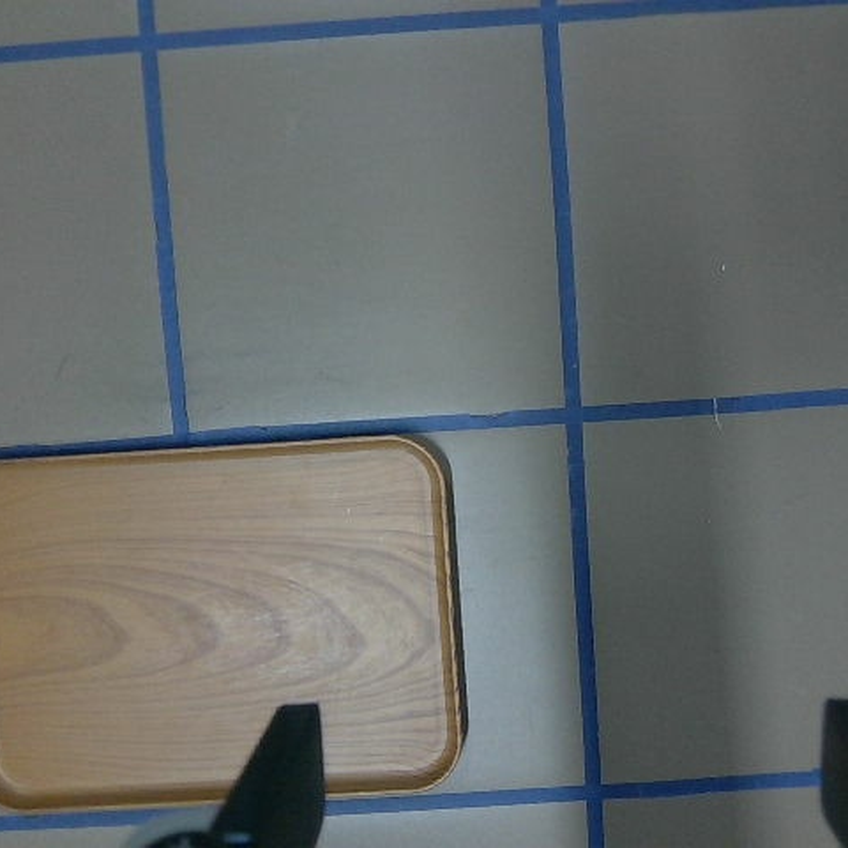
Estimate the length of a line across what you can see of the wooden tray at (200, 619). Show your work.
Real size ≈ 22.2 cm
Edge pixels: (195, 449), (217, 797)
Size in the image = √((217 - 195)² + (797 - 449)²) = 349 px
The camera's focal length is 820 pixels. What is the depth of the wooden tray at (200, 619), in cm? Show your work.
Depth = focal length · real size / size in the image = 820 · 22.2 / 349 = 52.2 cm
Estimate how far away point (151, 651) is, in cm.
51.4
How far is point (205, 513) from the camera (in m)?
0.508
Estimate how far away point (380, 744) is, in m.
0.516
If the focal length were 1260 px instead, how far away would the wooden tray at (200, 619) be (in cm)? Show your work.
Depth = focal length · real size / size in the image = 1260 · 22.2 / 349 = 80.1 cm
